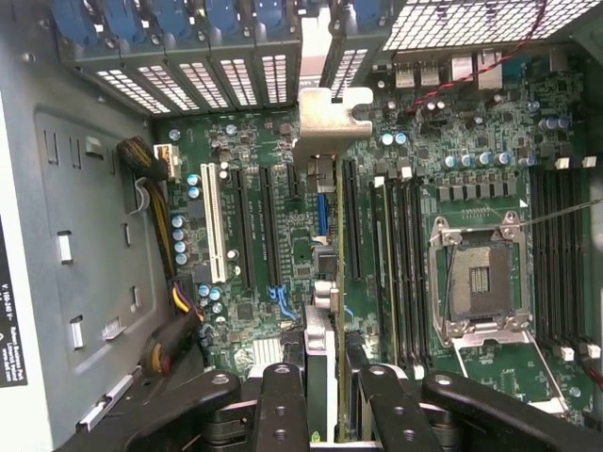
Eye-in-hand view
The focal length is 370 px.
### Can you work out the 3D position of the empty processor socket relative to the camera? Please use x right, y down, z forward and give the numbers in inches.
(5.5, 1.4, 11.2)

